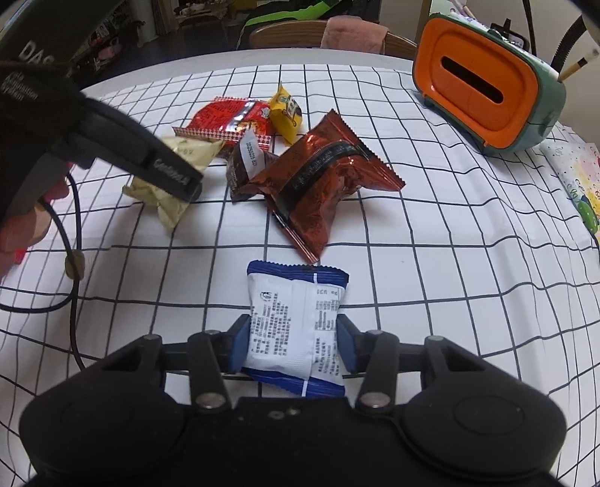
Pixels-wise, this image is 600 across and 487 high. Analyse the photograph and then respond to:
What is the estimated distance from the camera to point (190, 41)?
98.74 inches

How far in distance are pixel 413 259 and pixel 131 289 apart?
0.702 ft

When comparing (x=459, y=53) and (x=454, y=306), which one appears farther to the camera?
(x=459, y=53)

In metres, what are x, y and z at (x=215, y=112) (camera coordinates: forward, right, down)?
(0.245, -0.079, -0.145)

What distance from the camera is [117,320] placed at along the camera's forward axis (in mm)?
170

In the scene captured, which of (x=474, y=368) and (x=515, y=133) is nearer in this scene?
(x=474, y=368)

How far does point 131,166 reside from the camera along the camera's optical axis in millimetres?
93

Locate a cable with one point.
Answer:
(75, 270)

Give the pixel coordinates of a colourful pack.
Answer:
(578, 184)

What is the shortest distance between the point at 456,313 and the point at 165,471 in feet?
0.654

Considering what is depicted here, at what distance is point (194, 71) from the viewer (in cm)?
38.5

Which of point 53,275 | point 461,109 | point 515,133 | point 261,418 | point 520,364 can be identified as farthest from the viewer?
point 461,109

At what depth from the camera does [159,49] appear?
252.2 centimetres

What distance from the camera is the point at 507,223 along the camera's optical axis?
0.200m

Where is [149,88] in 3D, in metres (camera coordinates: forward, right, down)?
(0.363, -0.244, -0.284)

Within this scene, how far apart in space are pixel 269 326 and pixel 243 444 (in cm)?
9.5

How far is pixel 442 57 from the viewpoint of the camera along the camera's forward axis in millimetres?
249

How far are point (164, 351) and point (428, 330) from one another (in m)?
0.162

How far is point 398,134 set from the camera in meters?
0.279
